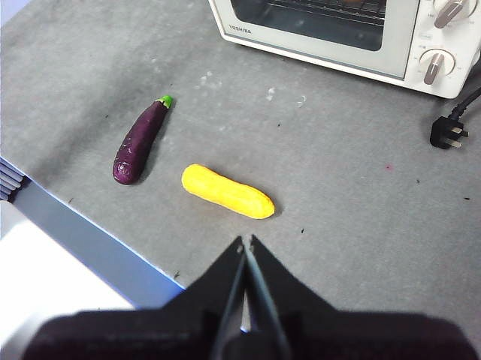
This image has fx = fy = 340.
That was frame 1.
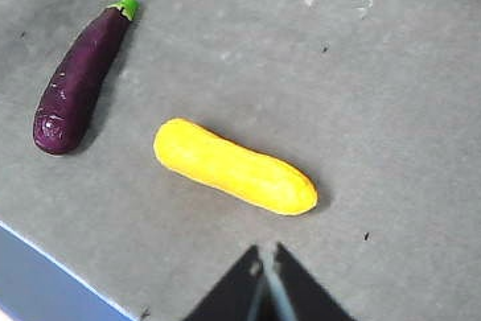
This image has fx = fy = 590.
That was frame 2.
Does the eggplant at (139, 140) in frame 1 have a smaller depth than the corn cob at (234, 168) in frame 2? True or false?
False
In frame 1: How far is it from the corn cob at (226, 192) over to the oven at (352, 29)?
249 mm
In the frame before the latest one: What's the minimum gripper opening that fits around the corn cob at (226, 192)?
36 mm
